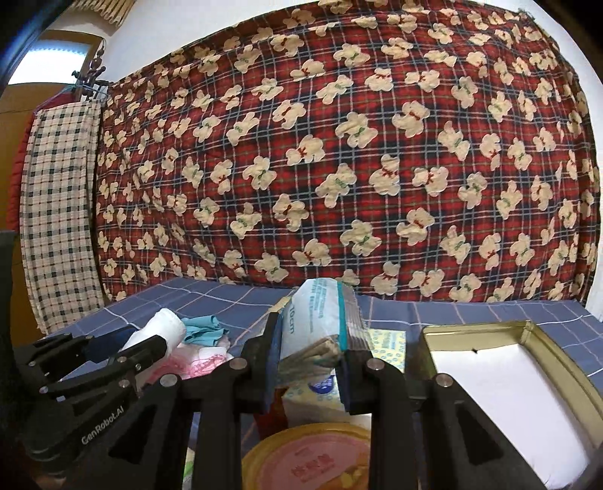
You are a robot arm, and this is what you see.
Calculate the distance from the surface at (312, 186) to the surface at (348, 388). Use centimetres. A rough figure will do. Tell me briefly.
39 centimetres
What's the camera depth reading for the surface at (314, 98) in centimetres? A rough figure will do. Tell me briefly.
38 centimetres, roughly.
Compared to the surface at (348, 388), how much farther from the lens is the surface at (325, 239) in centimetres? A rough figure will do. Tell me briefly.
Around 38 centimetres, I think.
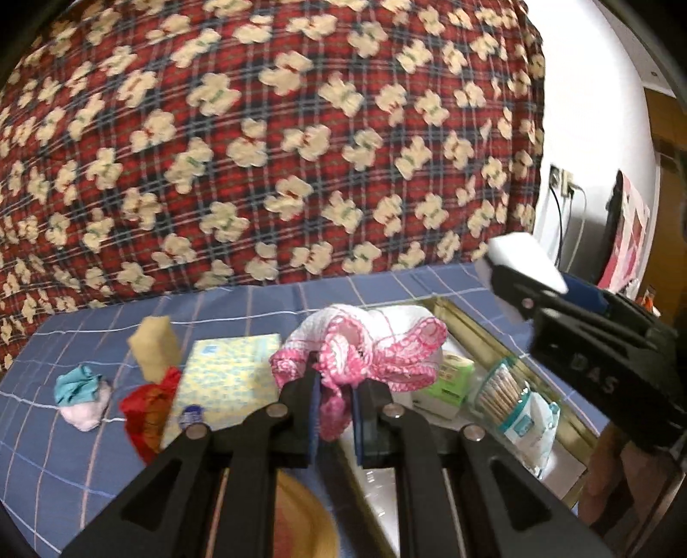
Calculate the distance from the surface at (519, 341) to the surface at (416, 182). Use centimetres. A rough figure will do. Tell me briefly.
33 centimetres
What's the camera depth reading for the surface at (519, 341) in centimetres? A rough figure will do. Tell me briefly.
31 centimetres, roughly.
Compared to the surface at (513, 316), how much farther from the lens is the surface at (559, 243) in centimetres? A rough figure will do. Tell me briefly.
Around 44 centimetres, I think.
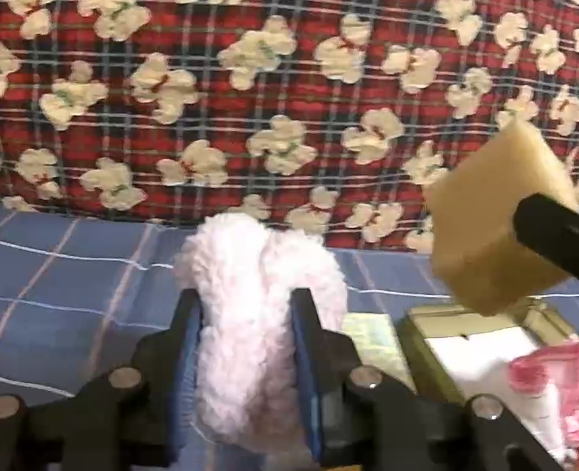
Calculate the distance from the surface at (368, 133) to the surface at (113, 319). Use centimetres. A rough figure will do. Tell me briefly.
34 centimetres
What's the camera depth reading for the surface at (368, 133) in centimetres? A rough figure will do. Tell me briefly.
46 centimetres, roughly.
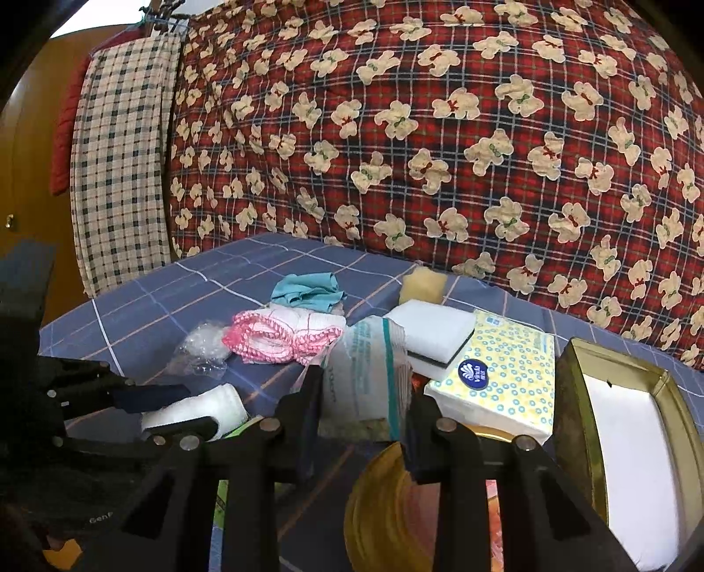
Calculate the distance from the surface at (414, 310) to the surface at (134, 392). Use centimetres. A rough figure will do. Tell me briefly.
20 centimetres
What's the camera depth reading for the surface at (134, 392) in centimetres? A rough figure will do. Tell me briefly.
12 centimetres, roughly.
